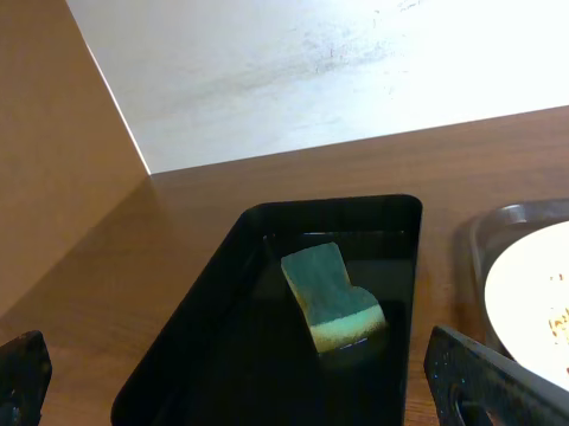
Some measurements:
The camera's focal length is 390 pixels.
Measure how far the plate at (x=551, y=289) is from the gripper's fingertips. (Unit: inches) 11.1 in
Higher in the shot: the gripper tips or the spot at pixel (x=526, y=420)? the gripper tips
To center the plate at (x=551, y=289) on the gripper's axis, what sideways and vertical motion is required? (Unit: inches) right: 8.7 in / down: 3.7 in
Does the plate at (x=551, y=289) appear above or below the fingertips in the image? above
